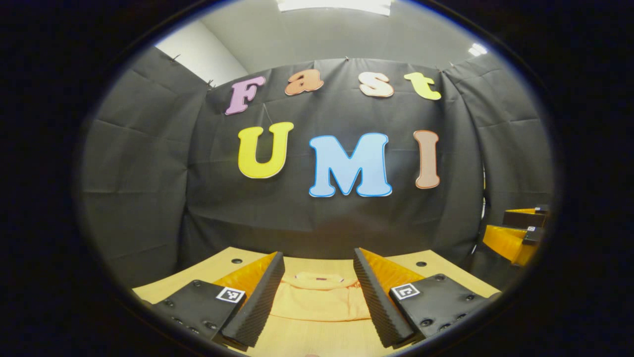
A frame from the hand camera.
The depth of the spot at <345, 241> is 0.73 metres.
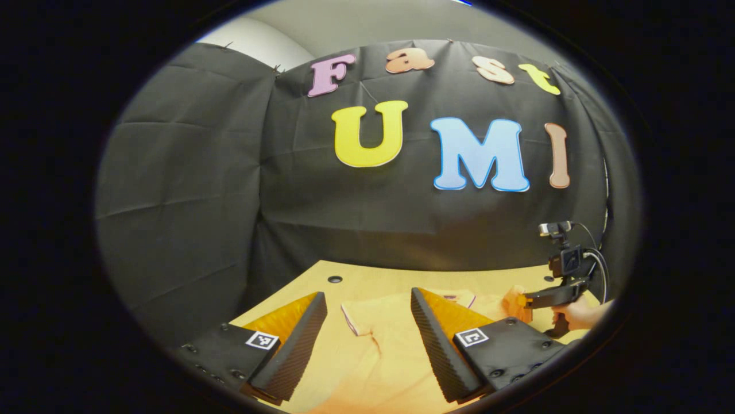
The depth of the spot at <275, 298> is 0.48 metres.
